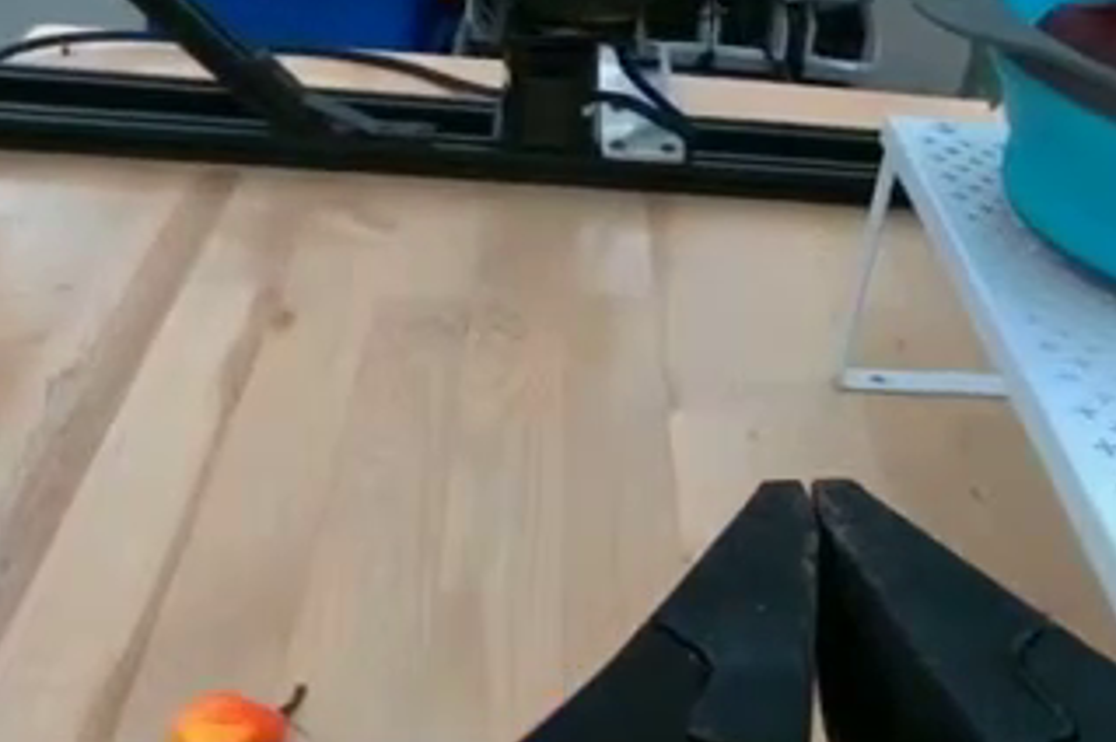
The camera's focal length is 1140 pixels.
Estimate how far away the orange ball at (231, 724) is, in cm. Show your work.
True size ~ 3.3 cm
Edges: (173, 724), (288, 724)
Size in the image = 288 - 173 = 115 px
Depth = focal length * true size / size in the image = 1140 * 3.3 / 115 = 32.7 cm
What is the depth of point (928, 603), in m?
0.08
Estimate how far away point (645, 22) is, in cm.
231.3
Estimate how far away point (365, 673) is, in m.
0.39
